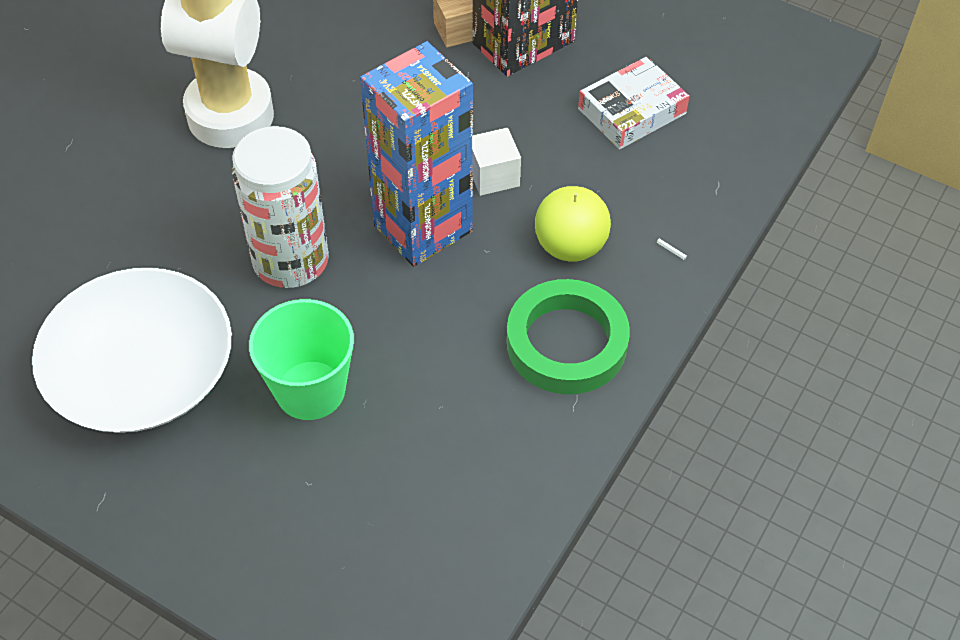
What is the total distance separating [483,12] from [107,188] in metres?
0.42

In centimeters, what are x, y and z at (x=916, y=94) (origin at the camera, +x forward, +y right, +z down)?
(229.7, 76.3, -39.4)

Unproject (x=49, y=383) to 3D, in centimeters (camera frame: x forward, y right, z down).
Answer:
(113.7, -37.3, 5.5)

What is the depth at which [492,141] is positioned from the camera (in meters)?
1.29

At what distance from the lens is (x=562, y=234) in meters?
1.21

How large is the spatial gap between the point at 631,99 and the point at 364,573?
0.57m

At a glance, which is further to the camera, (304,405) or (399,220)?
(399,220)

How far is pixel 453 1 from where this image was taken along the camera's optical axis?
1.40 metres

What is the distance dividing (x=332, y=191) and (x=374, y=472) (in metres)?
0.32

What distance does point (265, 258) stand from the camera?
1.20 m

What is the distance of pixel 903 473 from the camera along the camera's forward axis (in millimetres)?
2070

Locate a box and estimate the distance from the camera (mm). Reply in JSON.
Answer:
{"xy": [419, 151], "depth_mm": 1127}

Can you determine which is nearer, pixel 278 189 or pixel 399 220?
pixel 278 189

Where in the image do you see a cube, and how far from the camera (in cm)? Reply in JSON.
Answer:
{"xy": [454, 21], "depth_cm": 139.4}

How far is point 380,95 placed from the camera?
1100 mm

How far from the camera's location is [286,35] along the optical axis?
1429 millimetres

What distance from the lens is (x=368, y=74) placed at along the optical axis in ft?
3.65

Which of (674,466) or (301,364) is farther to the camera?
(674,466)

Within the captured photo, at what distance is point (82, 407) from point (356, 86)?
0.46 metres
